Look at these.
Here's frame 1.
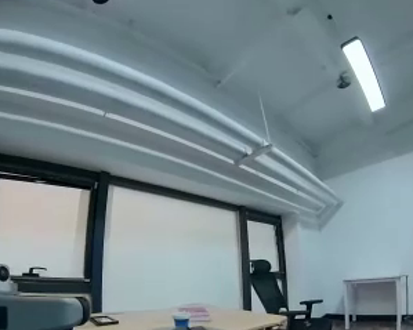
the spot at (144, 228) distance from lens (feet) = 5.7
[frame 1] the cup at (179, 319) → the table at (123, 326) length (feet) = 1.1
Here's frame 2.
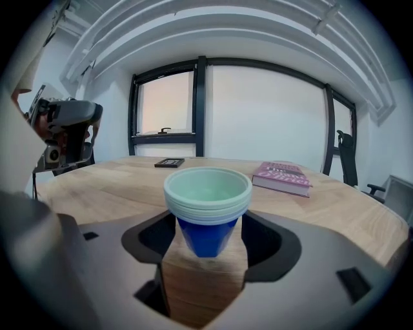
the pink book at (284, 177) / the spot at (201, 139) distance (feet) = 2.6
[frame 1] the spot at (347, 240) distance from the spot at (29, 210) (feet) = 14.0
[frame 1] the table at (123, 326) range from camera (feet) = 2.4
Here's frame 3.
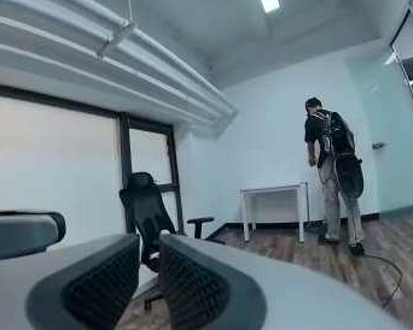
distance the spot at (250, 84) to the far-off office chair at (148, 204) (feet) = 8.9
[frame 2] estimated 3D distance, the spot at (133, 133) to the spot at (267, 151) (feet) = 5.3
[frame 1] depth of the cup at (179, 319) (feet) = 2.2
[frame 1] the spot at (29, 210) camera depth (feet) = 3.9
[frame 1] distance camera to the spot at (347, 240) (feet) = 10.0
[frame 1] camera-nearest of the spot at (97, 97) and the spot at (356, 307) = spot at (97, 97)
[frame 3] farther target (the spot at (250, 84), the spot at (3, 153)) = spot at (250, 84)
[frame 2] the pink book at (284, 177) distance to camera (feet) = 0.8
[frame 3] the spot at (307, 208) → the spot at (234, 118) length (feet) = 6.2
